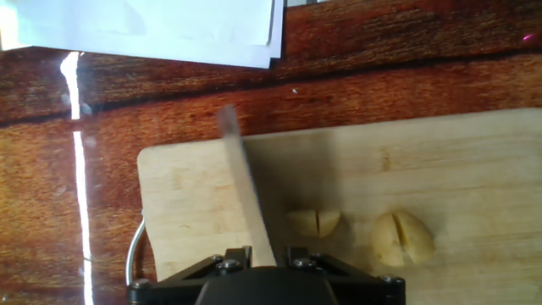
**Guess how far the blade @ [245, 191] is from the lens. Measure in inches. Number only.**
12.4

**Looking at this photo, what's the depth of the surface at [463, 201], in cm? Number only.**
30.6

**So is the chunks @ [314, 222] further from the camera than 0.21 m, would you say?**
yes

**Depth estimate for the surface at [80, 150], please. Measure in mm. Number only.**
340

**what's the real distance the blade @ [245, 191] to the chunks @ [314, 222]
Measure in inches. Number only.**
2.4

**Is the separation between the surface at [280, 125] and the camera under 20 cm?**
no

